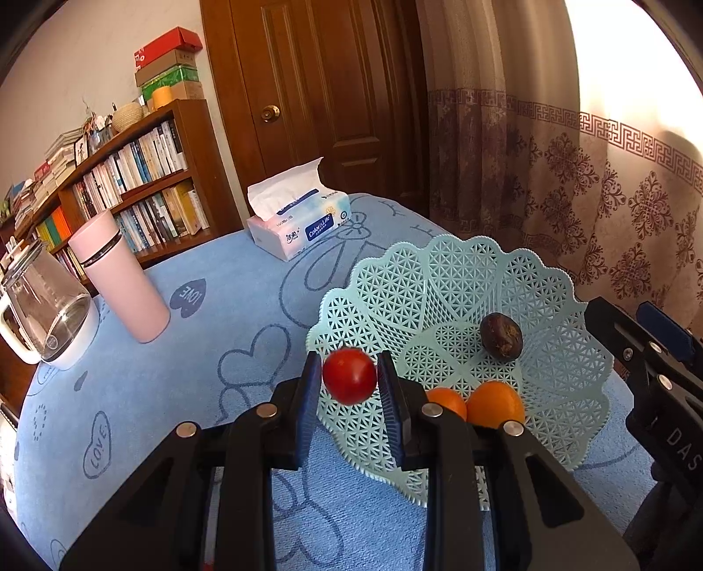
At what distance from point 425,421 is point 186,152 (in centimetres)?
99.4

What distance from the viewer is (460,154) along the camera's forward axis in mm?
667

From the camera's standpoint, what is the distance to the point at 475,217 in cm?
74.9

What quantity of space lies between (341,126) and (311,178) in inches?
28.50

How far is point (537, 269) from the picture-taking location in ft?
0.627

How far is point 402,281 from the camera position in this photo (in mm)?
236

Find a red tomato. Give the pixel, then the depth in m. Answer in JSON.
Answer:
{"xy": [350, 375], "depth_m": 0.108}

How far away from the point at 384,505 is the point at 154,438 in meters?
0.201

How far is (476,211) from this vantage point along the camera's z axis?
735 millimetres

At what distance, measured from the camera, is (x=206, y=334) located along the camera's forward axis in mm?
261

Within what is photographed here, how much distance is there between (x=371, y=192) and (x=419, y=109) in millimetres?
417

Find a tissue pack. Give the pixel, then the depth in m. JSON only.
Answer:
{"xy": [298, 219], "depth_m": 0.334}

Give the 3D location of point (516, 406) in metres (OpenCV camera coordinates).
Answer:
(0.101, 0.071, 0.129)

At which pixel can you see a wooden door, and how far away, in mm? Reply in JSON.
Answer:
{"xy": [325, 96], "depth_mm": 840}

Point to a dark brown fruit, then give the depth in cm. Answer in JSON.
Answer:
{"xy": [501, 336], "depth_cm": 17.6}

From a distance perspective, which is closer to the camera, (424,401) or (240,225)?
(424,401)

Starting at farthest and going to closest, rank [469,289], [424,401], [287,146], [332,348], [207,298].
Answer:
[287,146]
[207,298]
[469,289]
[332,348]
[424,401]

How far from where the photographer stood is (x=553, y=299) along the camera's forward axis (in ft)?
0.583

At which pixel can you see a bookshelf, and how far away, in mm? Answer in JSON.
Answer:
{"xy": [131, 193], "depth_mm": 785}

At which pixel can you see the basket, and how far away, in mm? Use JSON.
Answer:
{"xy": [567, 364], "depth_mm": 149}

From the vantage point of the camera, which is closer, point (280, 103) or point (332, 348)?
point (332, 348)

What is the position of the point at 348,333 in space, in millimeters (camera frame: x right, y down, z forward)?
(-1, 33, 204)

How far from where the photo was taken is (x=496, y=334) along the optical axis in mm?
177
